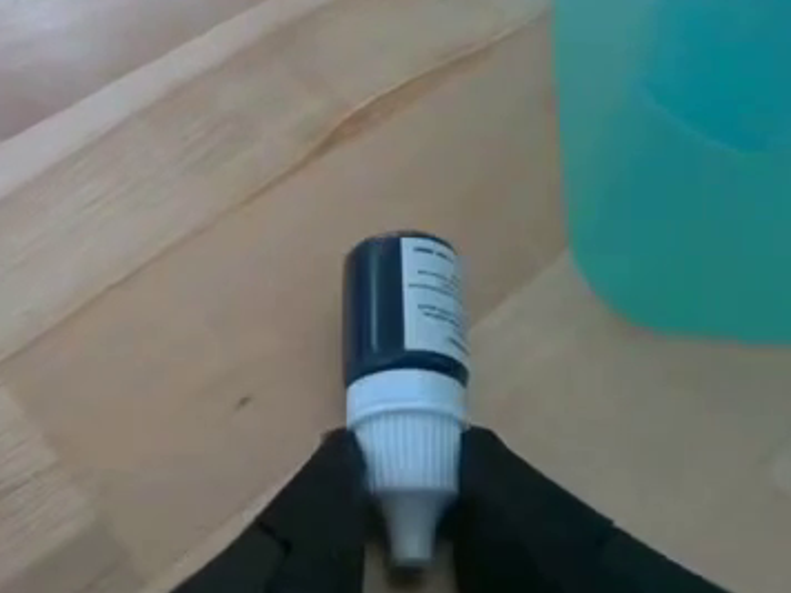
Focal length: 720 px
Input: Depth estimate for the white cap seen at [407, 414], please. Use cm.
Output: 8.9
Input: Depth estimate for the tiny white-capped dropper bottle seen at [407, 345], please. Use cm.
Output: 9.2
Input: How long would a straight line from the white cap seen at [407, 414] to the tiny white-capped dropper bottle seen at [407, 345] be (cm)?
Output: 0.9
